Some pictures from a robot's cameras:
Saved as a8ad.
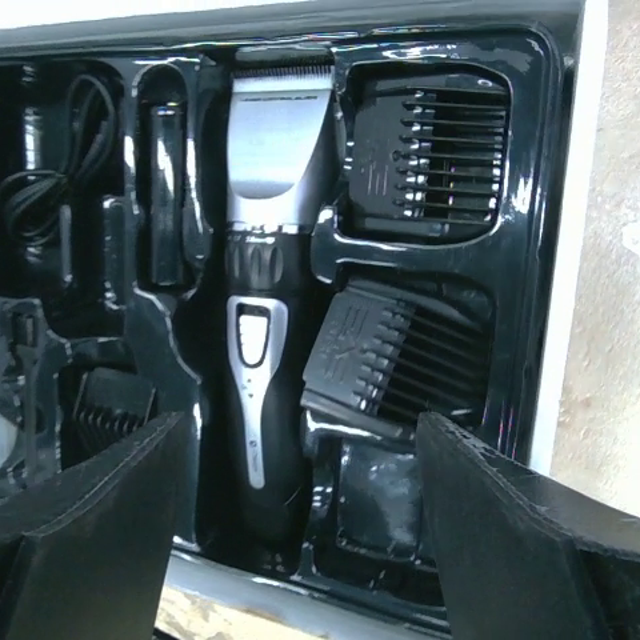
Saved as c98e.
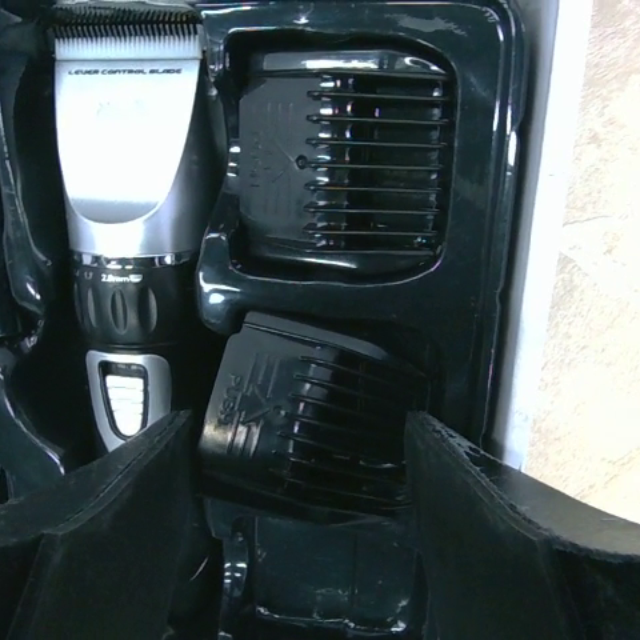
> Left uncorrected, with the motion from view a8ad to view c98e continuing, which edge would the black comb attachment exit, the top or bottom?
Bottom
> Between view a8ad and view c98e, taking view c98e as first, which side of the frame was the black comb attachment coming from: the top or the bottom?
The bottom
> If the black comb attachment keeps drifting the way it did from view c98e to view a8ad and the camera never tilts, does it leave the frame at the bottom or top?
Top
